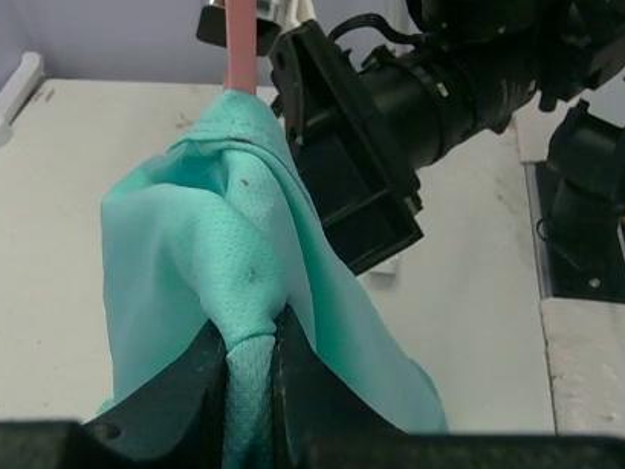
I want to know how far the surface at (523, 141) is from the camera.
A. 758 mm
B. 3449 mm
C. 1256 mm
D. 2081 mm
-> A
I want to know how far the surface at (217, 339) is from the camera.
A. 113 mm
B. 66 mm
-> A
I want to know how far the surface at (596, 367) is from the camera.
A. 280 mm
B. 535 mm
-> B
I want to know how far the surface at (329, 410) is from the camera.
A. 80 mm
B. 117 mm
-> A
